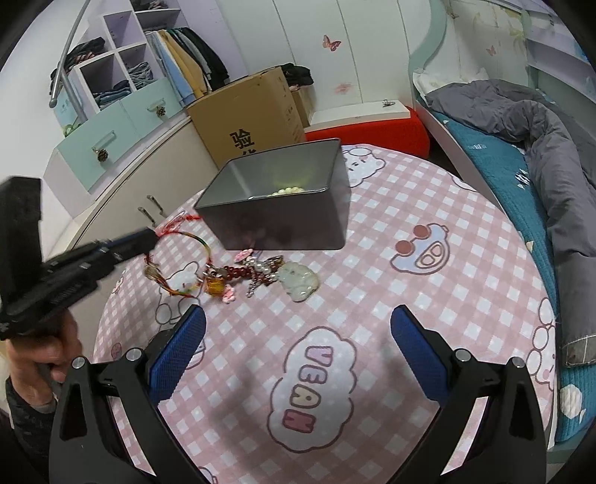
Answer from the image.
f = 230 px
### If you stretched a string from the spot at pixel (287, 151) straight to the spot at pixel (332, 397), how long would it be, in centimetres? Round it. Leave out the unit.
24

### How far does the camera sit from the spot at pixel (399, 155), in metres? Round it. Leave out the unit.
0.27

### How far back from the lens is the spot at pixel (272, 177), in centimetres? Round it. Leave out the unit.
28

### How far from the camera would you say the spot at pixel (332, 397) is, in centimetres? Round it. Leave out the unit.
13

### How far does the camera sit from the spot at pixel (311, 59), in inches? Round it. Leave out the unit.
46

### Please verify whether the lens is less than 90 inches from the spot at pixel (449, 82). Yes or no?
yes

